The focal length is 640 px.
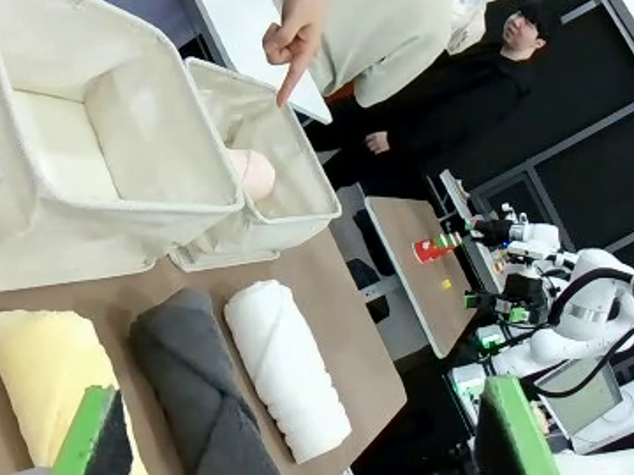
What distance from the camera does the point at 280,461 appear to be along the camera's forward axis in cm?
68.9

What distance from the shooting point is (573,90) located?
13.602 ft

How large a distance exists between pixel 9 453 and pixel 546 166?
14.349 feet

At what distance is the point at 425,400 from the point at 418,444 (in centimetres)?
17.1

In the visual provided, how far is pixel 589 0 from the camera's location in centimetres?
399.3

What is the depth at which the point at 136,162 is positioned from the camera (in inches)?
25.38

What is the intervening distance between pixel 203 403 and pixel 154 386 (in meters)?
0.05

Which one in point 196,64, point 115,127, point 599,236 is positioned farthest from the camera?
point 599,236

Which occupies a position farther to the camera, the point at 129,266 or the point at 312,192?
the point at 312,192

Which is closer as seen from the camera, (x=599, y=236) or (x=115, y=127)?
(x=115, y=127)

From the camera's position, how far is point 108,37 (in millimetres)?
580

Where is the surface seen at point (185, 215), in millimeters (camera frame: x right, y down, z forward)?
(-107, -18, 514)

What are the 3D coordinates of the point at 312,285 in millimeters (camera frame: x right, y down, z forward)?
(-7, 77, 1021)

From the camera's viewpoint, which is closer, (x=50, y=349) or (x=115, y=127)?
(x=50, y=349)

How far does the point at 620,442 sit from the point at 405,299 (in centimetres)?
270.1

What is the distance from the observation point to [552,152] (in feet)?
14.02

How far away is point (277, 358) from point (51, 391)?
330mm

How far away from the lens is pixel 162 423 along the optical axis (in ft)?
1.81

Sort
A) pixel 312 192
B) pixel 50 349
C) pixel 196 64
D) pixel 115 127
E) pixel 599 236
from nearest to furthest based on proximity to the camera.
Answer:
1. pixel 50 349
2. pixel 115 127
3. pixel 196 64
4. pixel 312 192
5. pixel 599 236

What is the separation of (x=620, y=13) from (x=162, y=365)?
165.90 inches

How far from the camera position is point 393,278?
2201 millimetres

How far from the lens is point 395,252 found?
82.69 inches

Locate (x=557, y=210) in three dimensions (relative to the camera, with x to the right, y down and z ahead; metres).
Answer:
(1.707, -0.187, 4.328)
